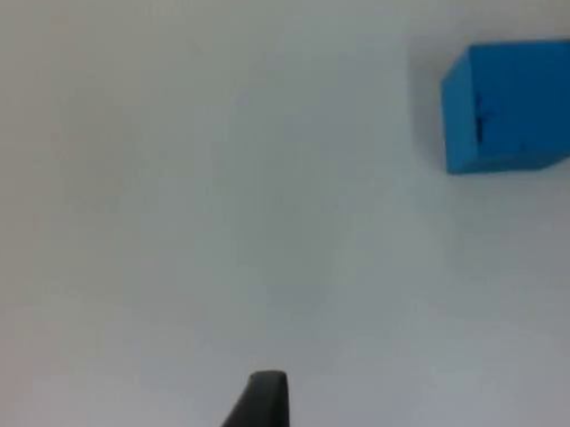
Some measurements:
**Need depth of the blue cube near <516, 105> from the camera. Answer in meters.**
0.298 m

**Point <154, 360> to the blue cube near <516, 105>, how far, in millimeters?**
201 mm

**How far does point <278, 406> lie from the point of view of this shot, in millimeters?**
100 mm

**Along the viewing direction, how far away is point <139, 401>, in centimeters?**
32.3 cm

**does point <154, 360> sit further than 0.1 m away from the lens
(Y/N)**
Y

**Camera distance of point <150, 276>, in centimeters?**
33.4 cm

